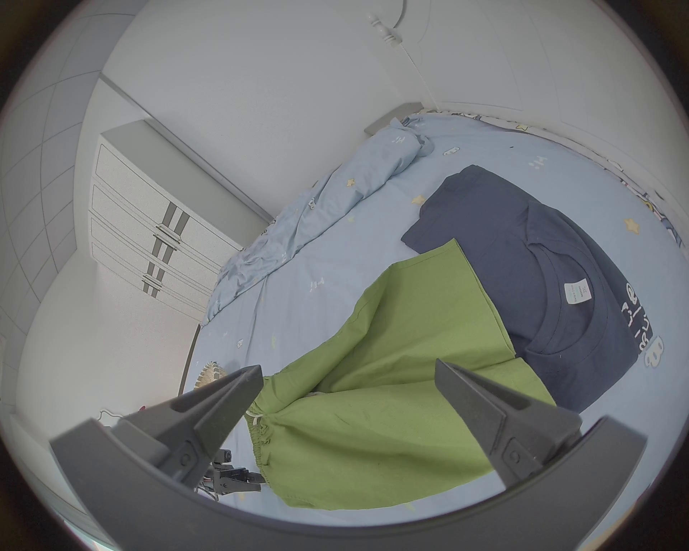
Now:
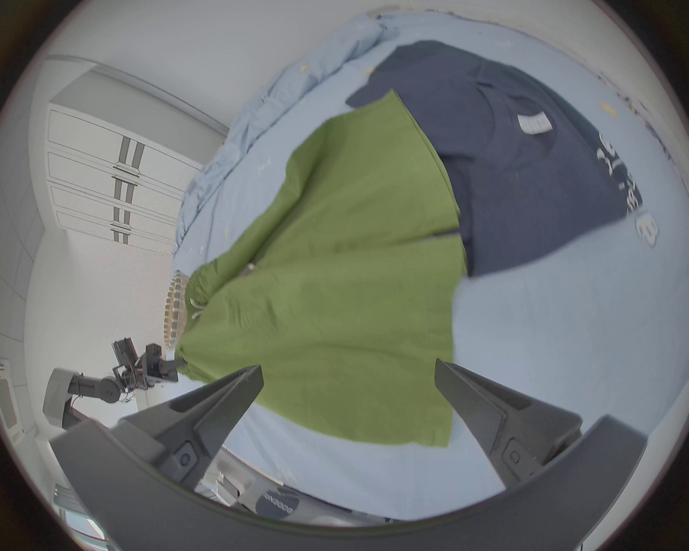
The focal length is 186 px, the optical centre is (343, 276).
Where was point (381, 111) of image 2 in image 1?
[441, 262]
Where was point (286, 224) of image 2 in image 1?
[353, 367]
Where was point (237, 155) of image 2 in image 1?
[283, 256]
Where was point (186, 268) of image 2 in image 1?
[220, 355]
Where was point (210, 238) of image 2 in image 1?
[252, 336]
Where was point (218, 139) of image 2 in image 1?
[257, 222]
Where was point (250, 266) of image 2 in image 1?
[312, 398]
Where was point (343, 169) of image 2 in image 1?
[410, 323]
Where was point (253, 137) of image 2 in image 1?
[300, 243]
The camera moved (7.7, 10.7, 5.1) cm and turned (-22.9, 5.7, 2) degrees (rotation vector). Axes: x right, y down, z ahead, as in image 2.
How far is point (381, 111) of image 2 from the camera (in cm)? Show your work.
In image 1: (441, 262)
Lens distortion: too large to triangulate
Depth ≈ 22.2 cm
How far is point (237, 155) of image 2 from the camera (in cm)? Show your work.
In image 1: (283, 256)
Lens distortion: too large to triangulate
Depth ≈ 54.4 cm
